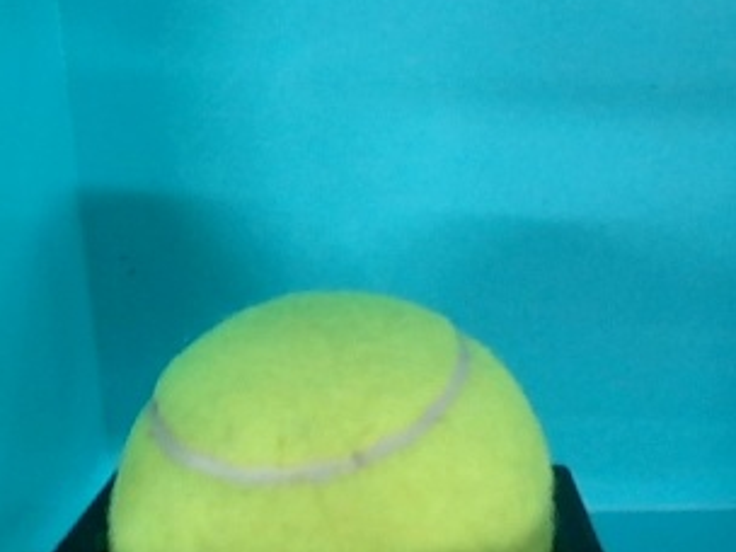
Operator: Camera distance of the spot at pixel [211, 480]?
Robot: 12.0 centimetres
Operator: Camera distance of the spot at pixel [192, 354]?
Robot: 14.1 centimetres
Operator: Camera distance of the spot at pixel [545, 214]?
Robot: 21.6 centimetres
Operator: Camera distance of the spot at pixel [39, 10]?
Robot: 18.6 centimetres
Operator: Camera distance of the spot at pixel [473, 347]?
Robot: 14.1 centimetres
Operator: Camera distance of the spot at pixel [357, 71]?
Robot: 20.1 centimetres
